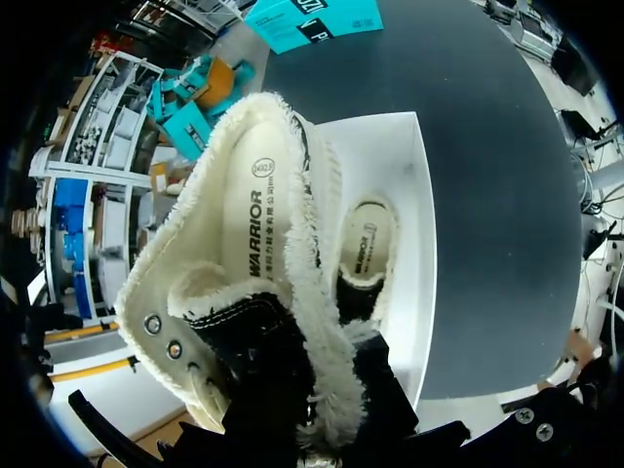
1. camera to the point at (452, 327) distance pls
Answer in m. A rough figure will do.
0.24 metres
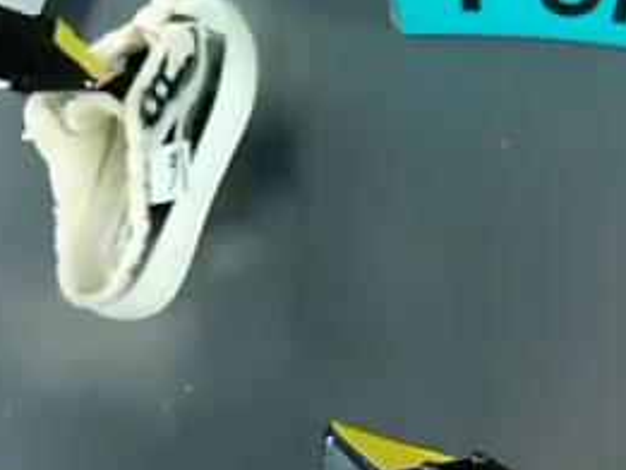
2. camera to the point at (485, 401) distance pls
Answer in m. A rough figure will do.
0.26 metres
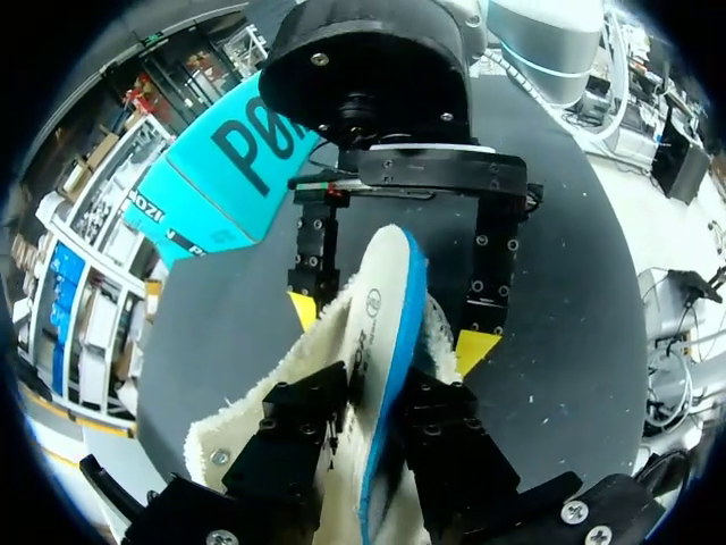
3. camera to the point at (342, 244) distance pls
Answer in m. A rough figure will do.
0.20 metres
